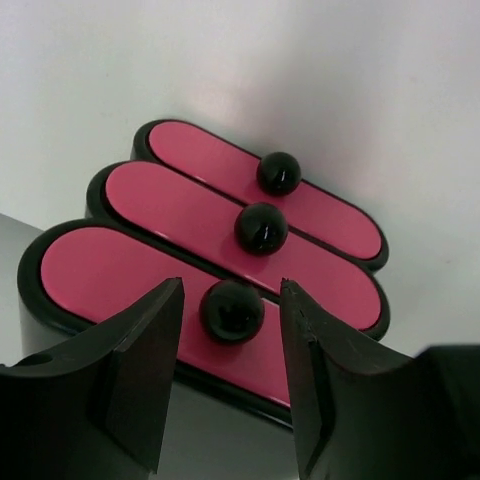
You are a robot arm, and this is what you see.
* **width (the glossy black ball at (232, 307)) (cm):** 2.9
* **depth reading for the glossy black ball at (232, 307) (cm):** 17.4
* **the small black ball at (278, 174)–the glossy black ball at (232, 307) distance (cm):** 11.2
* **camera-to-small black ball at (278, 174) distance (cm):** 25.6
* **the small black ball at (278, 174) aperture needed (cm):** 2.9
